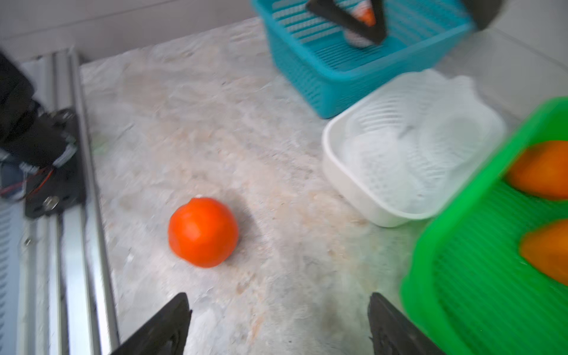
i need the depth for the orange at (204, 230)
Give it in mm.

about 214 mm

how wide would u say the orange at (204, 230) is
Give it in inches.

about 3.1 in

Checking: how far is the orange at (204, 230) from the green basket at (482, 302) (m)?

about 0.335 m

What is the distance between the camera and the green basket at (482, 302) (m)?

about 0.237 m

